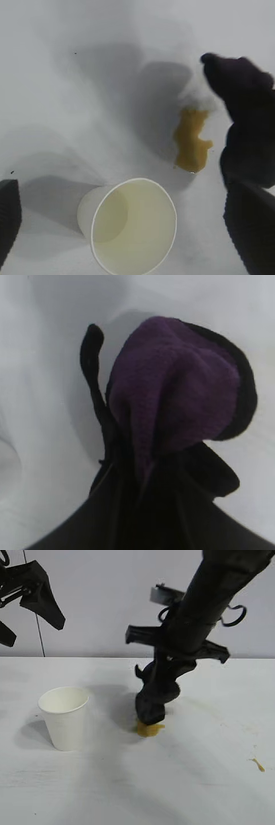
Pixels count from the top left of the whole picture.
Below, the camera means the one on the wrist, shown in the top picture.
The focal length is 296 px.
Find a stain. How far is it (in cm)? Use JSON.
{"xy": [191, 144], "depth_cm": 35.9}
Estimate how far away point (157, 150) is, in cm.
34.2
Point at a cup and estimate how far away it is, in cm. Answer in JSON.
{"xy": [131, 230], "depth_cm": 29.1}
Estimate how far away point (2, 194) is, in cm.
10.5
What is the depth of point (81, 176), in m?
0.302
